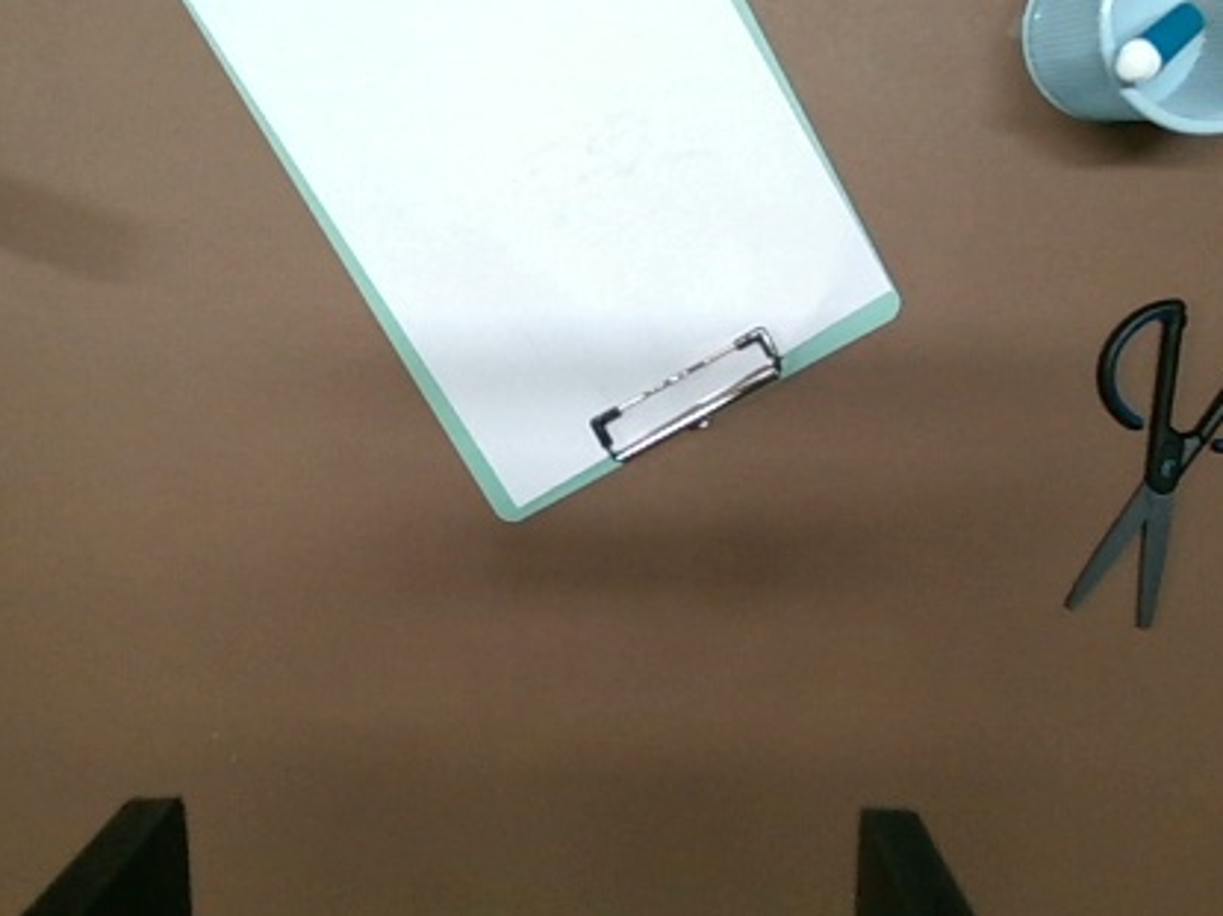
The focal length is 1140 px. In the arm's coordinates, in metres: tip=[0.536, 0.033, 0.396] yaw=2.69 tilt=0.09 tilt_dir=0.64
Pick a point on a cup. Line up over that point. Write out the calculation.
Cup: pixel (1068, 57)
Going straight down, the gripper lands at: (612, 381)
Gap right in the image: about 0.190 m
Gap up in the image: about 0.141 m
Image right, in the arm's axes = (cos(yaw), sin(yaw)) = (cos(2.69), sin(2.69)) = (-0.900, 0.436)
Image up, in the arm's axes = (-sin(yaw), cos(yaw)) = (-0.436, -0.900)
Move = gap right * image right + gap up * image up = 0.190 * (-0.900, 0.436) + 0.141 * (-0.436, -0.900) = (-0.232, -0.044) m
Target = tip + move = (0.536, 0.033) + (-0.232, -0.044) = (0.304, -0.011) m
Distance to move = sqrt((-0.232)^2 + (-0.044)^2) = 0.236 m
Lined up already (within 0.02 m)? 0.236 >= 0.02, so no
